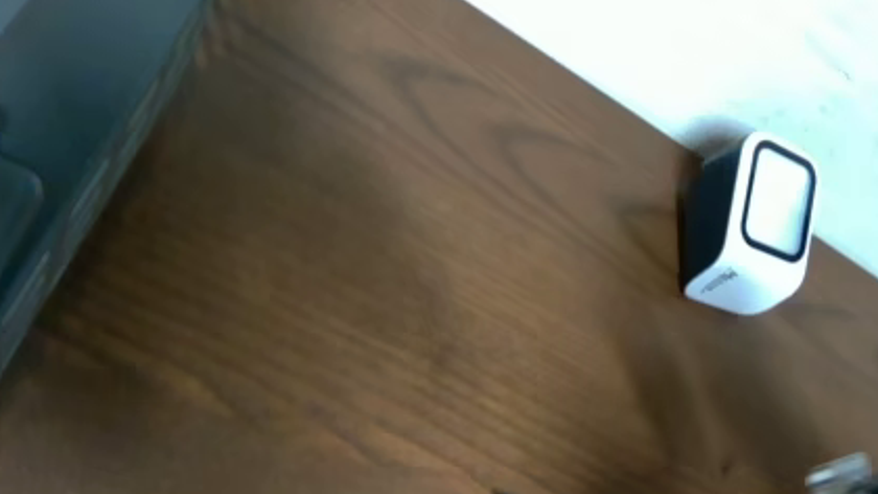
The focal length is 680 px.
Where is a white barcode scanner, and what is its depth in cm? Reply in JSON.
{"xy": [749, 210], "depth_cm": 51.0}
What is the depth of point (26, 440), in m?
0.293
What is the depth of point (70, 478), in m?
0.297
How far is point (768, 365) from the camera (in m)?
0.578
